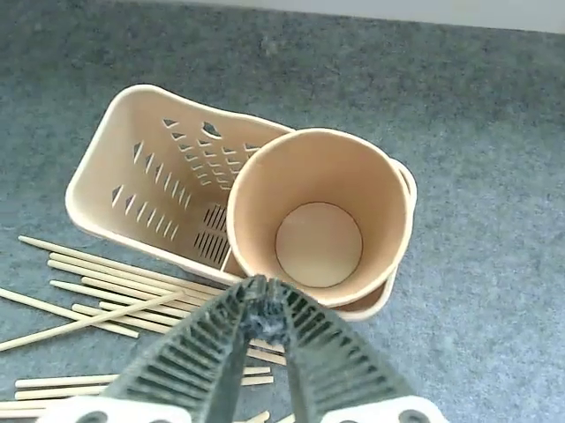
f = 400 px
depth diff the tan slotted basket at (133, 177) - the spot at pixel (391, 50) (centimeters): -16.4
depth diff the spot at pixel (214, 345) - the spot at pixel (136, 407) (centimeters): 2.2
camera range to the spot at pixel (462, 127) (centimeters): 36.5
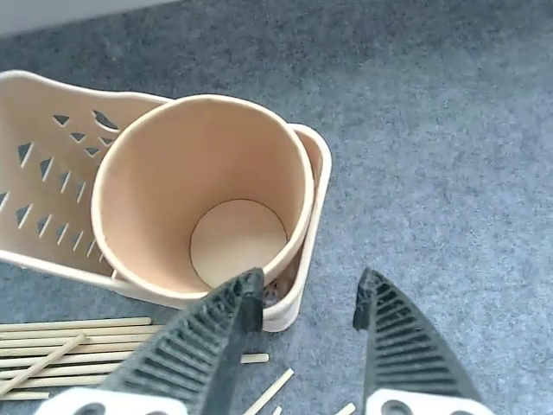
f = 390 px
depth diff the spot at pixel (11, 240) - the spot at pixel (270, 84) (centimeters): -12.5
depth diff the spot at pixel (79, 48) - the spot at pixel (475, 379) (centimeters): 8.3
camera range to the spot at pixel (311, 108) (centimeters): 33.2
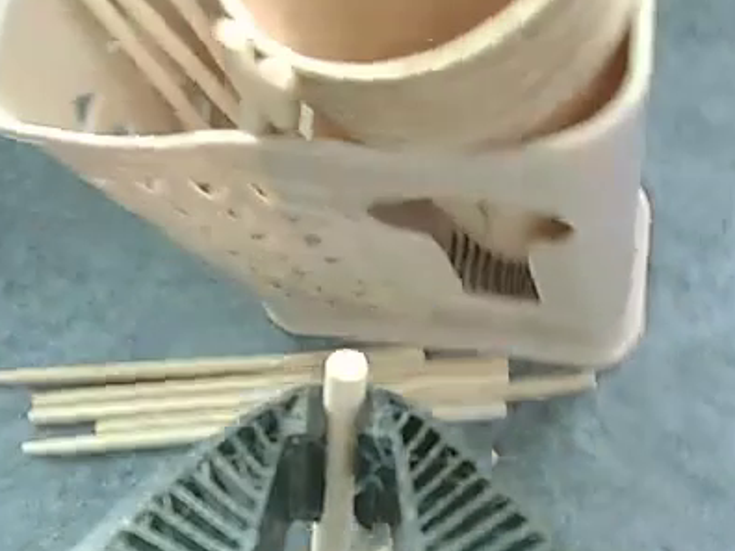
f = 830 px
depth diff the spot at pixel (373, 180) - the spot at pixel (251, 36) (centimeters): 3.0
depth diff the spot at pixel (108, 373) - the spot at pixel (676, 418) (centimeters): 6.3
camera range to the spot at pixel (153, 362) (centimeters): 34.1
